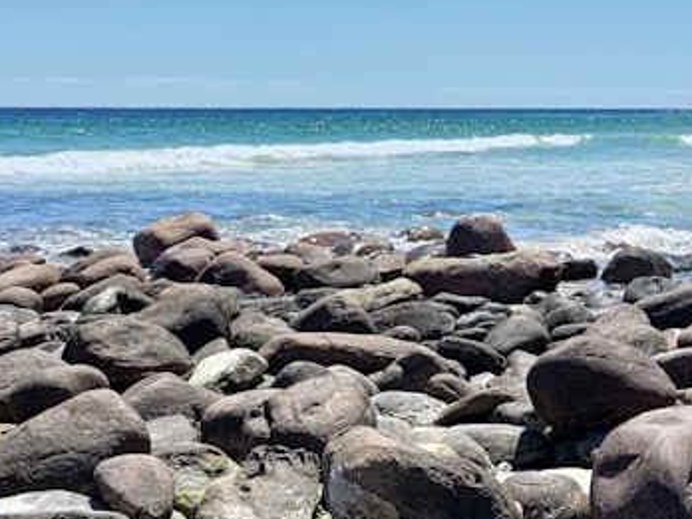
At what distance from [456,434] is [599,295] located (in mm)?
6246

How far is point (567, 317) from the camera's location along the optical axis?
9.53 metres

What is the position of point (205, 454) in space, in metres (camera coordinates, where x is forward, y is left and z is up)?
(5.50, 0.56, -0.79)

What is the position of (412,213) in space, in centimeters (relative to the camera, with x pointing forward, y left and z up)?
(2010, -100, 67)

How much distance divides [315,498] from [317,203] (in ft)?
56.0

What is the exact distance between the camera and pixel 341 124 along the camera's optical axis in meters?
70.9

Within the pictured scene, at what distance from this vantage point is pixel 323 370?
7.00 meters

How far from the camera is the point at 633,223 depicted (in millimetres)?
17468

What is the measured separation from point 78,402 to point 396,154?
33.6m

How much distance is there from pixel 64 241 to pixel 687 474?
13695 mm

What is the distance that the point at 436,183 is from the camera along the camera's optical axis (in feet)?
86.0

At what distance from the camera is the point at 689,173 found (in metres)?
27.4

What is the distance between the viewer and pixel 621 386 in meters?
5.68

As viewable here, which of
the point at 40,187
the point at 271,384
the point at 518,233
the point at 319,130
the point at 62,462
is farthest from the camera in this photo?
the point at 319,130

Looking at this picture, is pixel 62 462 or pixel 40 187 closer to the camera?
pixel 62 462

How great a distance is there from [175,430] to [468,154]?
3391 centimetres

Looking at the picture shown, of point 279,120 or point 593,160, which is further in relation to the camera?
point 279,120

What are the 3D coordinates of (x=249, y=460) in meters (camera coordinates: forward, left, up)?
(5.24, 0.37, -0.78)

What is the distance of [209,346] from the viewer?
8.58 metres

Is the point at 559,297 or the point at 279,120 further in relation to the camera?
the point at 279,120

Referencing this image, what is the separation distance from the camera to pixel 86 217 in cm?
2016

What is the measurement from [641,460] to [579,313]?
5.34m

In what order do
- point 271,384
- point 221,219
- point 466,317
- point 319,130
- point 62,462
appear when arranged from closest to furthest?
point 62,462 < point 271,384 < point 466,317 < point 221,219 < point 319,130
